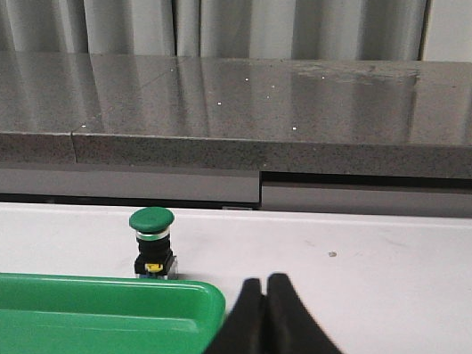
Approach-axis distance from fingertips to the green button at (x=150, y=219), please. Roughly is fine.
About 10 inches.
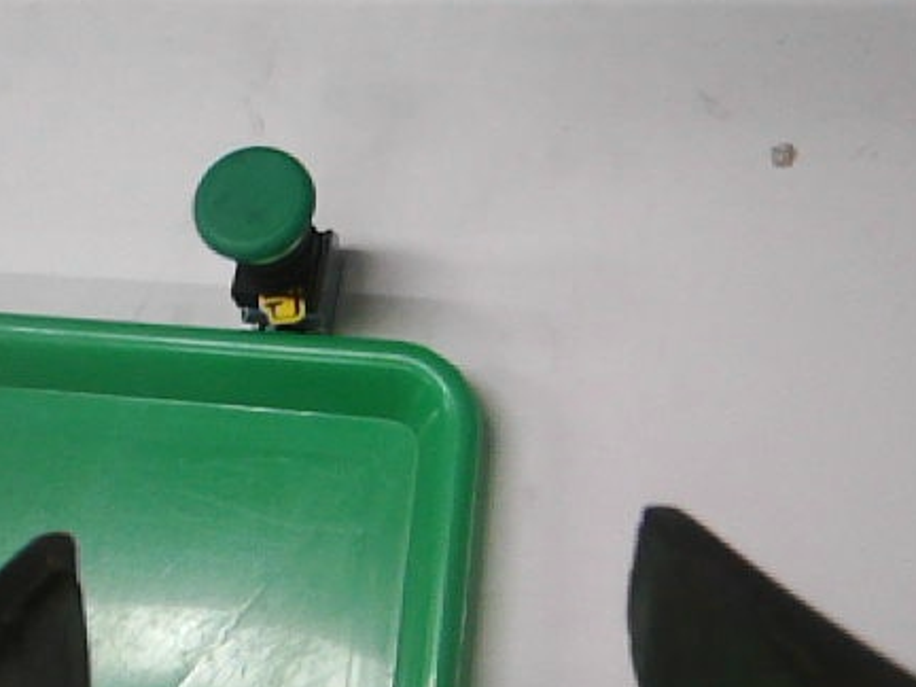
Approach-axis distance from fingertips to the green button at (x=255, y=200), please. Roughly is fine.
About 8 inches.
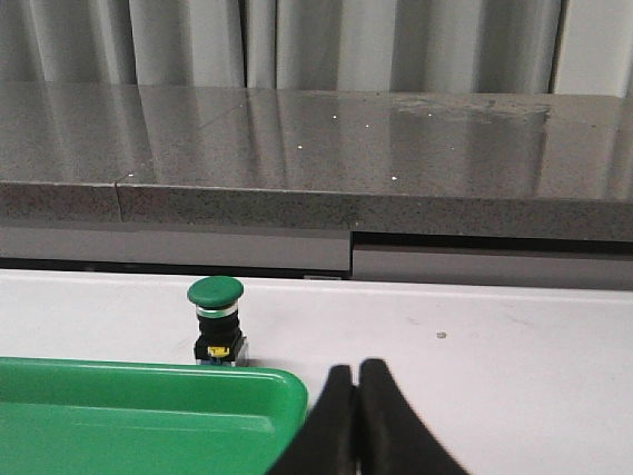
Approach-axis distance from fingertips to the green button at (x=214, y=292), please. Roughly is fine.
About 10 inches.
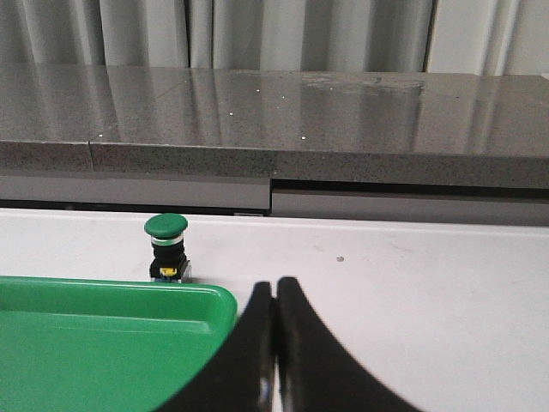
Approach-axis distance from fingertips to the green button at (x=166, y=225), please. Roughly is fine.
About 10 inches.
